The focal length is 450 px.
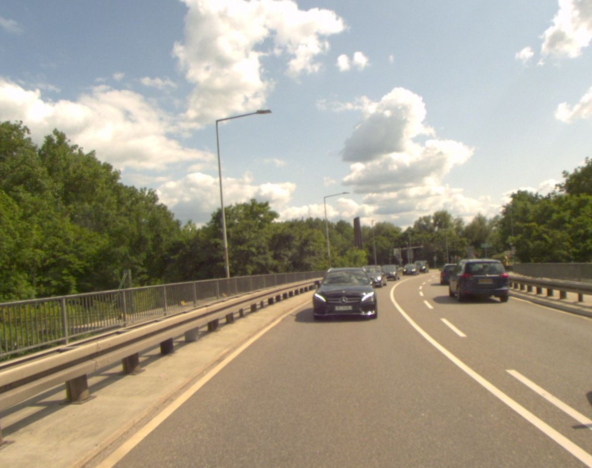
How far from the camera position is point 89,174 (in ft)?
222

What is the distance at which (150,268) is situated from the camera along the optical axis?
56.3 metres

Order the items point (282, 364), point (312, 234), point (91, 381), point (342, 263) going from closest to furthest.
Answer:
point (91, 381)
point (282, 364)
point (312, 234)
point (342, 263)

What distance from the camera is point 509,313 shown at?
44.8 ft

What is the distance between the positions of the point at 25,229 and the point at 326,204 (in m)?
29.0

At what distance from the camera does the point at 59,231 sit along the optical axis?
47.1 metres

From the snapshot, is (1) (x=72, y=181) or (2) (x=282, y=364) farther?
(1) (x=72, y=181)

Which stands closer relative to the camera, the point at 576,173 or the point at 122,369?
the point at 122,369

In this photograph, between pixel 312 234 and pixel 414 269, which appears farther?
pixel 414 269

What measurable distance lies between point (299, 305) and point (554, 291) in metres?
9.20

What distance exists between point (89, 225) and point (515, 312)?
6034 cm

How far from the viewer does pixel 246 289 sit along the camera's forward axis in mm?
22949

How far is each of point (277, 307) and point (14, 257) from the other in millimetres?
38084

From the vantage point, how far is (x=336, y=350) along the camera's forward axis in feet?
28.7

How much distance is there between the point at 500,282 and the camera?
50.9 feet

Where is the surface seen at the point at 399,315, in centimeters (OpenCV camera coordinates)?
(324, 257, 1380)

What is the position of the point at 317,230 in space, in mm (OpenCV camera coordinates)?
(2348, -285, 46752)

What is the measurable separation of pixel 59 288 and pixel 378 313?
1727 inches

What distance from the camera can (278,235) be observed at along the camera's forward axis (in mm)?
44851

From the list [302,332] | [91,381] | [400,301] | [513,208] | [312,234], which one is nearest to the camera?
[91,381]

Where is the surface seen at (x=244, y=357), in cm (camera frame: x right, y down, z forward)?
(-94, 230, 832)

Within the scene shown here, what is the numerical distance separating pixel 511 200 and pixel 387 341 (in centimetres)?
6659

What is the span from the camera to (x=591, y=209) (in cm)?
5581
